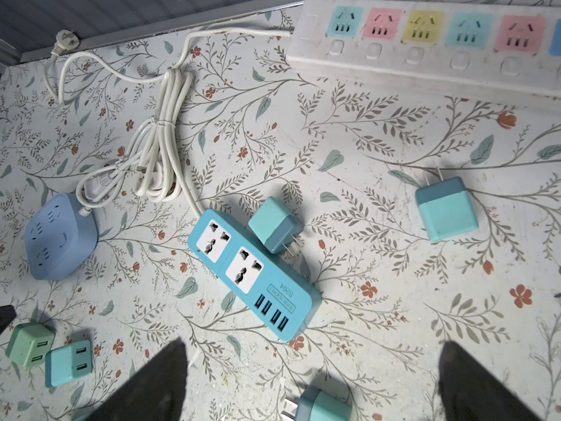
Question: If someone pokes the right side of the white power strip at column 532, row 56 from the camera's perspective, does it slide farther or closer with respect to the blue power strip at column 266, row 283?
Answer: closer

Question: Told to pick the object farther right in the photo, which should the robot choose: the blue power strip at column 266, row 283 or the white power strip at column 532, row 56?
Answer: the white power strip

Question: On a crowded shelf, which would be easier to squeeze into a gap, the teal plug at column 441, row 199 or the white power strip at column 532, row 56?
Answer: the teal plug

Question: Which should you avoid if you want the smaller object, the white power strip at column 532, row 56 or the teal plug?
Answer: the white power strip

Question: Moving the teal plug away from the photo's centre by pushing: which side is the pusher on, right or left?
Answer: left

Question: If this image loads line by line from the top down, which of the blue power strip at column 266, row 283 or the teal plug appears on screen first?
Answer: the teal plug

